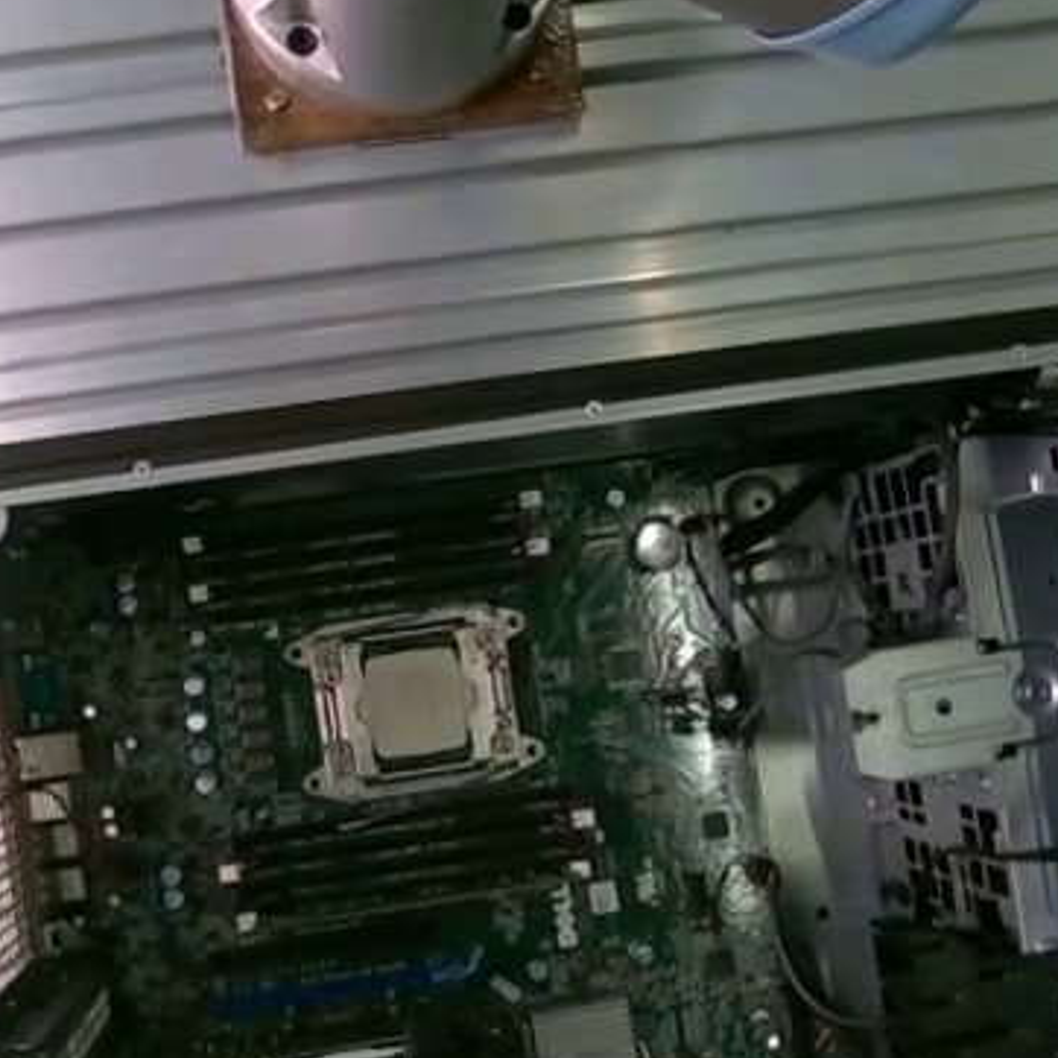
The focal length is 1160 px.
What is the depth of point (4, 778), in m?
0.445
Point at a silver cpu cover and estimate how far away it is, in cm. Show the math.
Position in the image: (416, 702)
Edges: (319, 716), (513, 689)
Apparent size = sqrt((513 - 319)^2 + (716 - 689)^2) = 196 px
Physical size ≈ 8.3 cm
Distance from the camera = focal length * physical size / apparent size = 1160 * 8.3 / 196 = 49.1 cm
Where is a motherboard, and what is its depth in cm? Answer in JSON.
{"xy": [384, 752], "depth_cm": 48.6}
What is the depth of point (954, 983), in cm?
42.7
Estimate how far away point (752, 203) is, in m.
0.543
